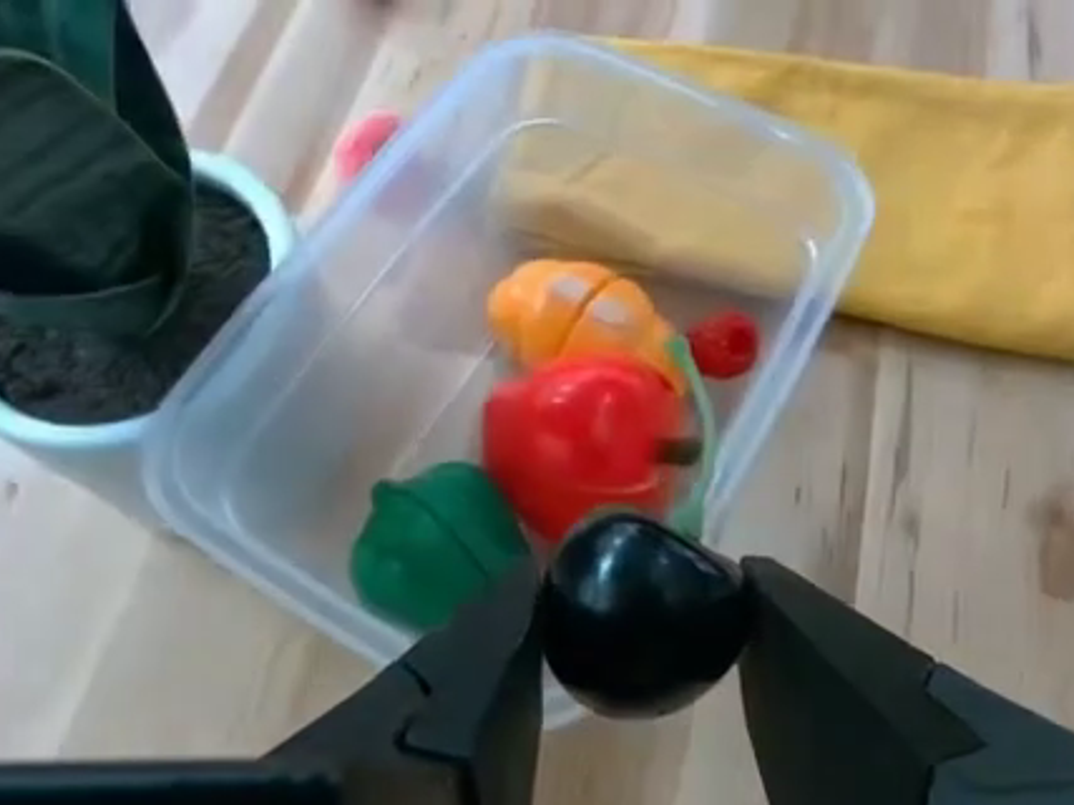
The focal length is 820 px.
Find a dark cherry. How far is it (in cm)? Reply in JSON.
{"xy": [642, 602], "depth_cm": 9.2}
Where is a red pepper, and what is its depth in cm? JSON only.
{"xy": [587, 418], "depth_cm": 22.2}
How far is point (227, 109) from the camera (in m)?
0.336
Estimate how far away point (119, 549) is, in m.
0.264
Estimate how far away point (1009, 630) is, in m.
0.253
